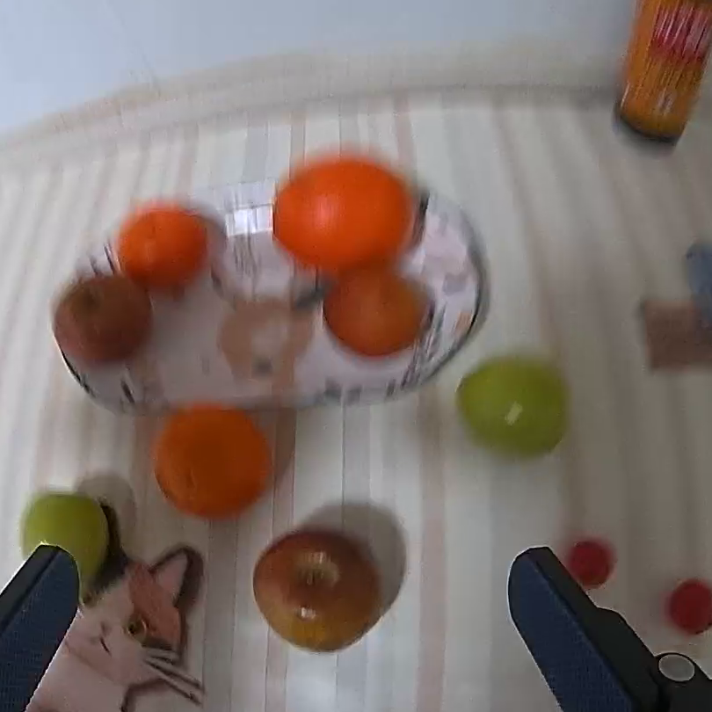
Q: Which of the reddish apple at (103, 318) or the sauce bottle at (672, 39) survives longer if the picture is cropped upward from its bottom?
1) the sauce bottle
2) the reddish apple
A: 1
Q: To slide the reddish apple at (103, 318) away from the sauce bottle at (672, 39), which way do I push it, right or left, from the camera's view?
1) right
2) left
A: 2
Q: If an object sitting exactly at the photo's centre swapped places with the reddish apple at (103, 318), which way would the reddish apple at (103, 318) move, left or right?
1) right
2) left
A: 1
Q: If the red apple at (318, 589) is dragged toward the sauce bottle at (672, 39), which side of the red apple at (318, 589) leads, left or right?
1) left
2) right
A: 2
